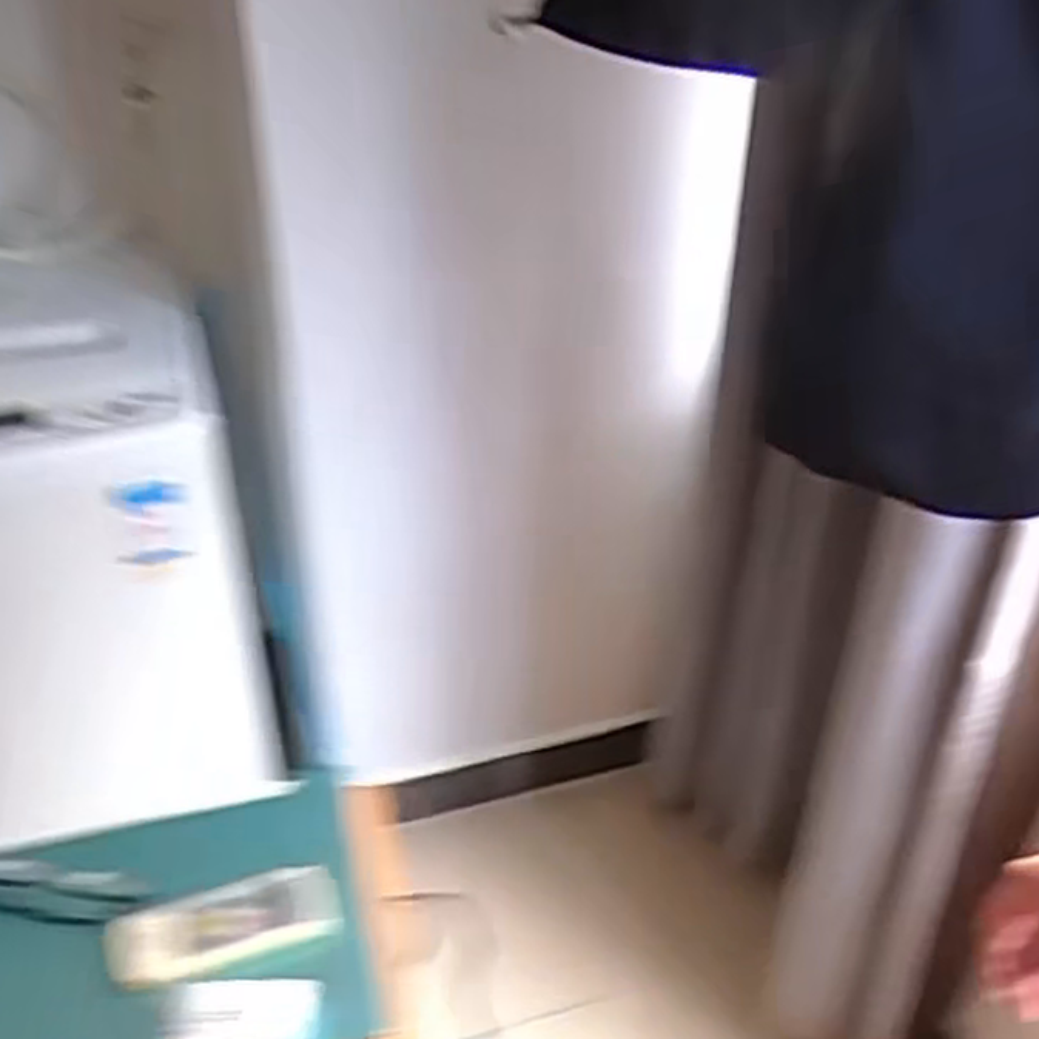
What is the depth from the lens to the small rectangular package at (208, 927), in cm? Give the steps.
Opposite edges: (105, 963), (339, 893)
Real span across the line of sight ≈ 17.7 cm
Span in pixels = √((339 - 105)² + (963 - 893)²) = 244 px
Focal length ≈ 1150 px
Distance from the camera = focal length × real span / span in pixels = 1150 × 17.7 / 244 = 83.4 cm
